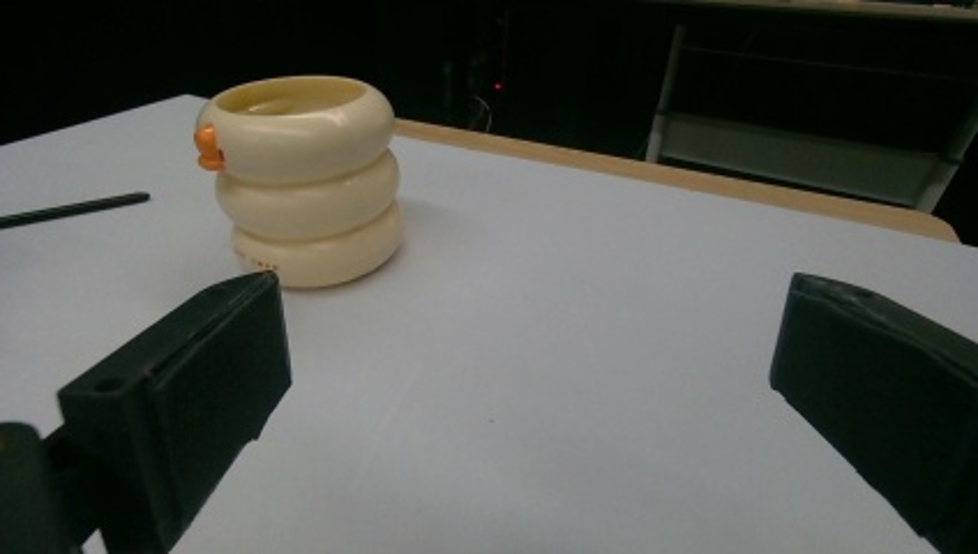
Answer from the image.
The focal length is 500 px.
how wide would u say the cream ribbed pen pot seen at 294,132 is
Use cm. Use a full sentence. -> The cream ribbed pen pot seen at 294,132 has a width of 9.4 cm.
